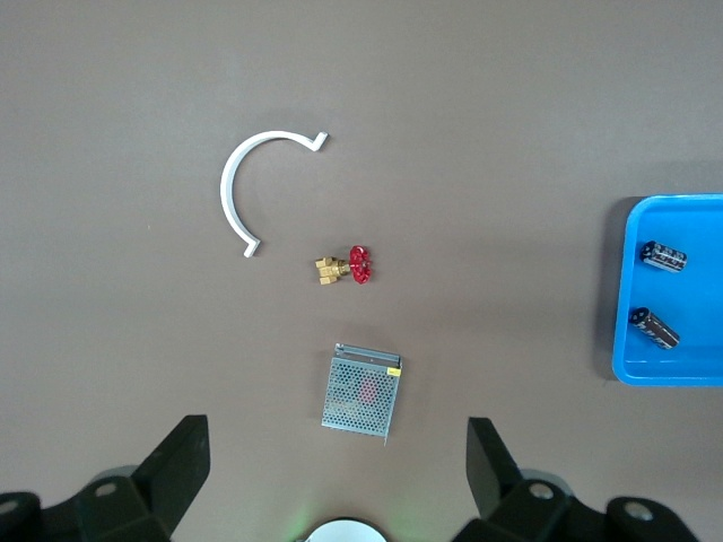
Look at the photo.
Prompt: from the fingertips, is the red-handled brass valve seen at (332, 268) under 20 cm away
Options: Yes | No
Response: No

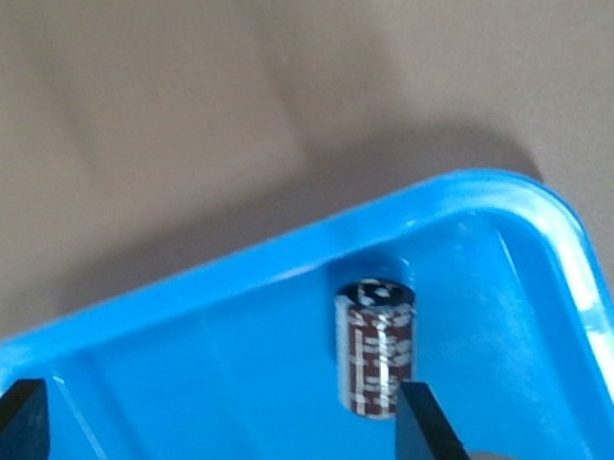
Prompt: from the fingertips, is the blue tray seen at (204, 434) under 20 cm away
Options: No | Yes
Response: Yes

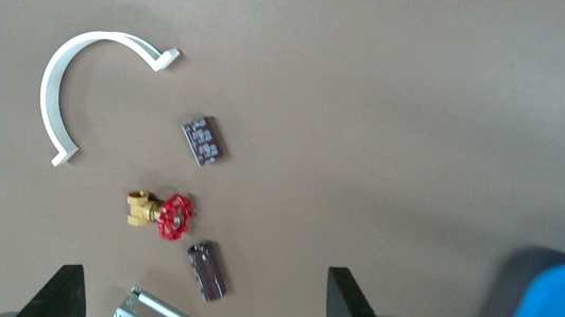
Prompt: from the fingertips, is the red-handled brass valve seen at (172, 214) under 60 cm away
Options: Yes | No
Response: Yes

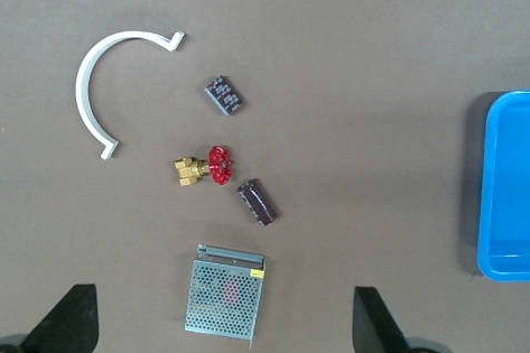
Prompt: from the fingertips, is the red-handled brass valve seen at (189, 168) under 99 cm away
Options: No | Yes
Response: Yes

